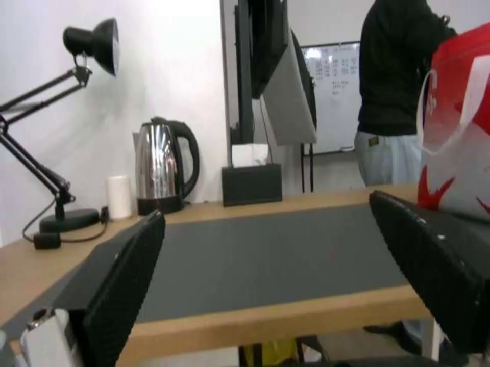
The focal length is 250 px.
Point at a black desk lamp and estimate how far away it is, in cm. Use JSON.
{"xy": [35, 167], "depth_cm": 66.3}
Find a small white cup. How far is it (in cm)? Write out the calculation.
Position in the image: (119, 196)
Edge pixels: (107, 198), (130, 196)
Apparent size = sqrt((130 - 107)^2 + (198 - 196)^2) = 23 px
Real size ≈ 6.3 cm
Depth = focal length * real size / apparent size = 250 * 6.3 / 23 = 68.5 cm
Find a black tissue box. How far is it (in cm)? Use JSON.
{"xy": [251, 183], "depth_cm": 80.4}
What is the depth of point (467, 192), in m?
0.484
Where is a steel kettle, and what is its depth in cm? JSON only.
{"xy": [163, 165], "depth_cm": 75.7}
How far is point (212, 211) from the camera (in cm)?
76.7
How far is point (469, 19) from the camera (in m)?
2.756
